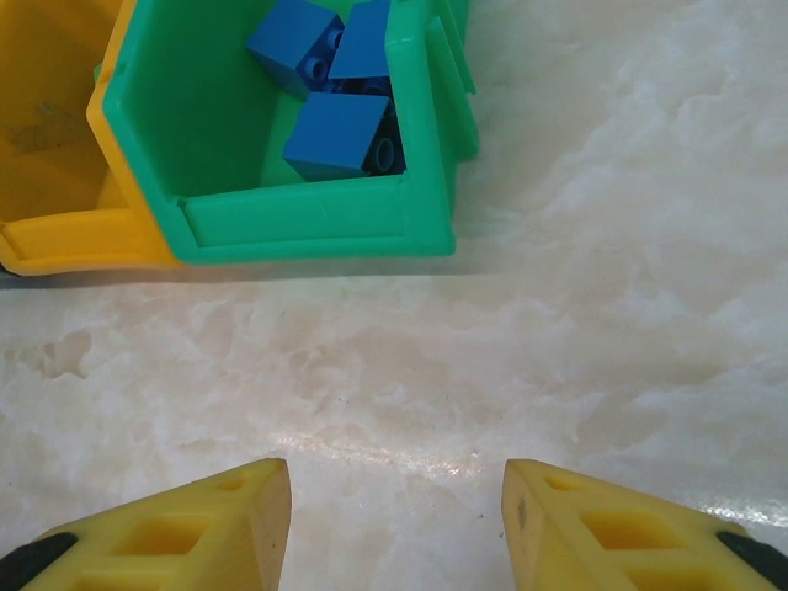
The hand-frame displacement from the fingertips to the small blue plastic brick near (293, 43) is 4.5 centimeters to the left, 8.2 centimeters up and 17.4 centimeters forward.
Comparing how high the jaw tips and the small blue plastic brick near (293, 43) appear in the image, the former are lower.
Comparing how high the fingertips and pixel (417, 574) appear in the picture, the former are higher.
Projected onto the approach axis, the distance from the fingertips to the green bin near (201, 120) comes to 14.8 centimeters.
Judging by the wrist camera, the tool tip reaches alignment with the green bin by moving up.
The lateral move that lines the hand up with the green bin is 8.1 centimeters to the left.
